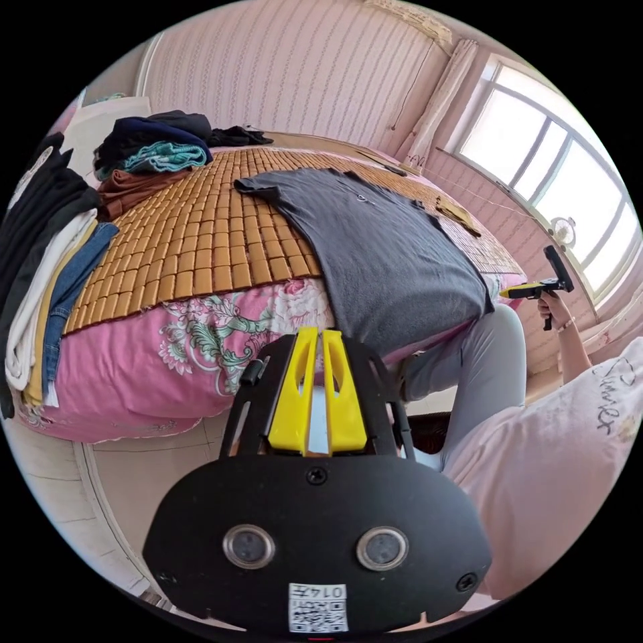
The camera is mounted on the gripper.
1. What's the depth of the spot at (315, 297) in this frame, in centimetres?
22.0 centimetres
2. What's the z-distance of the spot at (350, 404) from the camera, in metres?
0.073 metres
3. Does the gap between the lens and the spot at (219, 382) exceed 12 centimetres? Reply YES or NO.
YES
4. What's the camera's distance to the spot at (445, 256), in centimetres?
37.2 centimetres
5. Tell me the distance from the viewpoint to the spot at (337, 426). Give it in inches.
2.6 inches
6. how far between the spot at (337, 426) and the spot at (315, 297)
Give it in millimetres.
171 millimetres
